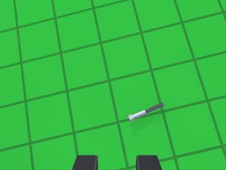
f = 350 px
Operator: I'd like the distance from the camera to the point at (209, 78). No need to be exact.
Robot: Looks like 0.23 m.
Operator: I'd like the distance from the camera to the point at (214, 86). No need to be exact.
Robot: Looks like 0.23 m.
Operator: I'd like the distance from the camera to the bolt at (144, 112). No need to be exact.
Robot: Looks like 0.22 m.
Operator: I'd like the distance from the camera to the point at (76, 86). No need to be exact.
Robot: Looks like 0.24 m.
Operator: I'd like the distance from the camera to the point at (128, 92). No need to be exact.
Robot: Looks like 0.23 m.
Operator: I'd like the distance from the camera to the point at (101, 145). No need to be exact.
Robot: Looks like 0.23 m.
Operator: Tell me the distance from the viewpoint to the point at (26, 157). No need to be exact.
Robot: Roughly 0.23 m.
Operator: What distance separates the point at (49, 87) from the camera? No need to be exact.
Robot: Its depth is about 0.24 m.
